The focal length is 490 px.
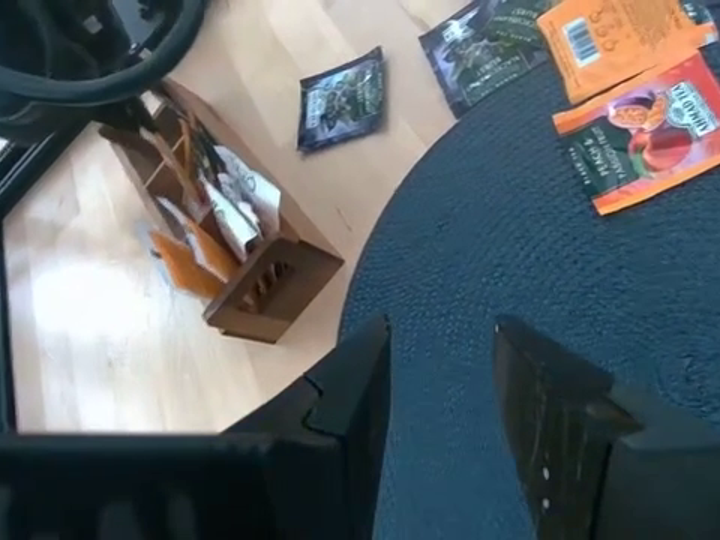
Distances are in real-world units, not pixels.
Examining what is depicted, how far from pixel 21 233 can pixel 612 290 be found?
639 mm

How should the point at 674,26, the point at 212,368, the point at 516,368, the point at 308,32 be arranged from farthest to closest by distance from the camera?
1. the point at 308,32
2. the point at 212,368
3. the point at 674,26
4. the point at 516,368

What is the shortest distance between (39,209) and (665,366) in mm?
645

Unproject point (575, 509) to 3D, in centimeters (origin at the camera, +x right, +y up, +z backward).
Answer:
(3.1, -3.4, -6.8)

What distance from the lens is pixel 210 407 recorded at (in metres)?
0.361

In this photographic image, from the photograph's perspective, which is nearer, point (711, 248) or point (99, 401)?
point (711, 248)

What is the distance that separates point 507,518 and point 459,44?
28.2cm

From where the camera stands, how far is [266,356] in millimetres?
345

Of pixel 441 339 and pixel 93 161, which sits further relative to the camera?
pixel 93 161

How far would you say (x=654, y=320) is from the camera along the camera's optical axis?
217 millimetres

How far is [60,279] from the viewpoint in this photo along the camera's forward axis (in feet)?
1.716

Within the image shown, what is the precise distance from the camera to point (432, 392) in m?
0.269

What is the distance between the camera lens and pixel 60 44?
0.208m

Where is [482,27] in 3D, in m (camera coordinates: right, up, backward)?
(0.079, 0.157, -0.308)

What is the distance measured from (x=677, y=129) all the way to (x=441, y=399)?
184mm

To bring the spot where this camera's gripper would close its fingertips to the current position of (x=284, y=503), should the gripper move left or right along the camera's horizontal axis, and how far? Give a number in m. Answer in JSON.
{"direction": "left", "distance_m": 0.025}

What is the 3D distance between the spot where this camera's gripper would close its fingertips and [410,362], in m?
0.177

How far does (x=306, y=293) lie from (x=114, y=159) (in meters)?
0.332

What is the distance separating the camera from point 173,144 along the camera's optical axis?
0.395 metres

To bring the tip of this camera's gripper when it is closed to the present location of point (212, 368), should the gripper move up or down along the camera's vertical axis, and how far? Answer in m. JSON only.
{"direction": "down", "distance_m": 0.055}

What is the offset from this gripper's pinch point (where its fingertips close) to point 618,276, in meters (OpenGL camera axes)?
(0.109, 0.014, -0.122)

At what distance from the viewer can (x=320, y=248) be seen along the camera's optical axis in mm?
307

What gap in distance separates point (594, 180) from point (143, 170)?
13.67 inches

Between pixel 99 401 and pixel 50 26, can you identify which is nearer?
pixel 50 26

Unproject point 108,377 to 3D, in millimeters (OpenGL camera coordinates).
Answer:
(-215, -92, -436)

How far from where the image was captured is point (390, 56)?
35.3 cm

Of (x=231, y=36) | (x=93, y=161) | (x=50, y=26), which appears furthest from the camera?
(x=93, y=161)
